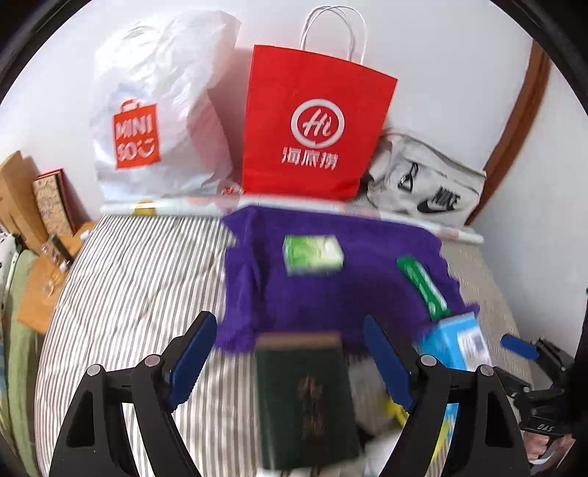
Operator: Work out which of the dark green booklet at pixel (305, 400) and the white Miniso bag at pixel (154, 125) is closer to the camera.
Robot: the dark green booklet
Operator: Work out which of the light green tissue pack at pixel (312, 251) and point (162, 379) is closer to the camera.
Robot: point (162, 379)
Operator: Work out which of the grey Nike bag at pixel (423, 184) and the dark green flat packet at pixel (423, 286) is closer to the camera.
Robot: the dark green flat packet
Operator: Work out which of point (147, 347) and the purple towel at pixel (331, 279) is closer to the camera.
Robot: point (147, 347)
